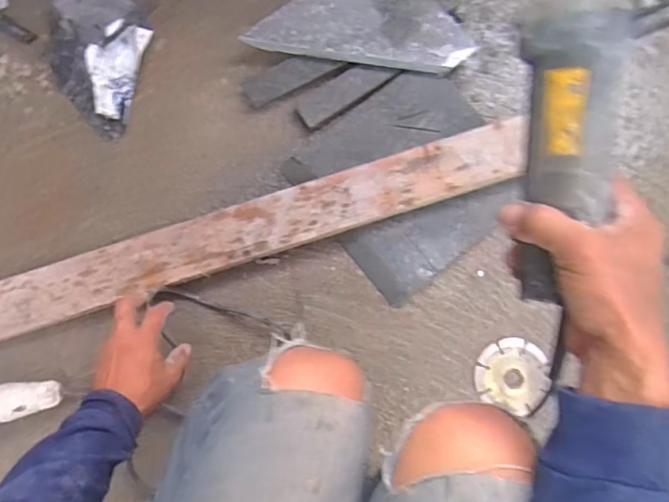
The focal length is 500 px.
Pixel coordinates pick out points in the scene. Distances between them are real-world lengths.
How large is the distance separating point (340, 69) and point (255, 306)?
15.24 inches

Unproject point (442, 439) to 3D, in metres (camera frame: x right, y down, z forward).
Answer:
(0.076, 0.133, 0.357)

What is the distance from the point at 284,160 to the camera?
74.9cm

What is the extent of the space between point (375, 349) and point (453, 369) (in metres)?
0.11

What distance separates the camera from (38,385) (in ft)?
2.09

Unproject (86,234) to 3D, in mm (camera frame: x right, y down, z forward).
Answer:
(-364, -24, 712)

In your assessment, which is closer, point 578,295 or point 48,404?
point 578,295

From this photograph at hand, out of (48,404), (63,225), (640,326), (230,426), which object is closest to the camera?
(640,326)

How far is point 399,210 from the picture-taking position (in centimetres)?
69.3

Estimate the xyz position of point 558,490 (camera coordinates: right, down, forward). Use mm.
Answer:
(135, 145, 309)

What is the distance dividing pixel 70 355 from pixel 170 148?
332 mm

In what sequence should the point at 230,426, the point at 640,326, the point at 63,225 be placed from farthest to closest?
the point at 63,225 → the point at 230,426 → the point at 640,326

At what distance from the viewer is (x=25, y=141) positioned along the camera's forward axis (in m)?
0.72

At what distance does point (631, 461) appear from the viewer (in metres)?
0.30

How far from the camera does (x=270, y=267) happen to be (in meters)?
0.71

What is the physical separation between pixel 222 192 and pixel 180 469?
42.3 centimetres

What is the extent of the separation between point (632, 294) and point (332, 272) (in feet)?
1.41

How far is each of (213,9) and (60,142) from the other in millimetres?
318

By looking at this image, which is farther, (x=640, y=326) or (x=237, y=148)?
(x=237, y=148)

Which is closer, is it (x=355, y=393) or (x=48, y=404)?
(x=355, y=393)

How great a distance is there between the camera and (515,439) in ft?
1.24

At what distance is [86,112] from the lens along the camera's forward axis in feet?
2.45

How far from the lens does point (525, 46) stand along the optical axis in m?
0.35
